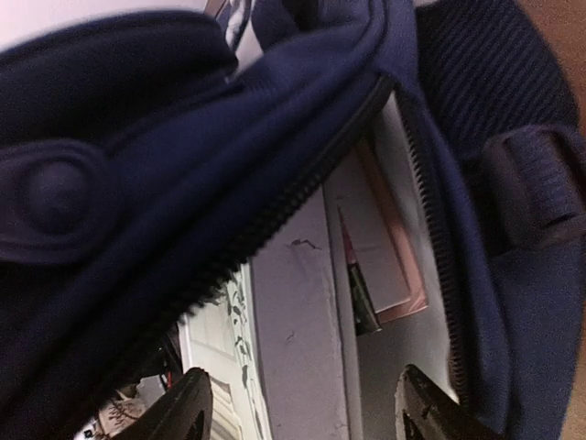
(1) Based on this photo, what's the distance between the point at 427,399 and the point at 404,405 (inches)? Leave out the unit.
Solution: 0.8
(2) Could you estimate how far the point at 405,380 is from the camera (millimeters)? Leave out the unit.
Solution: 86
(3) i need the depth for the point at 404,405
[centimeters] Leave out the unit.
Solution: 8.4
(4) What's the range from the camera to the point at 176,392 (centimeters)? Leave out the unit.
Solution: 7.3
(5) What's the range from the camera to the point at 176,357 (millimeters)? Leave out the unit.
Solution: 511
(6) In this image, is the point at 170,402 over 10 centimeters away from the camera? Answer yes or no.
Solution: no
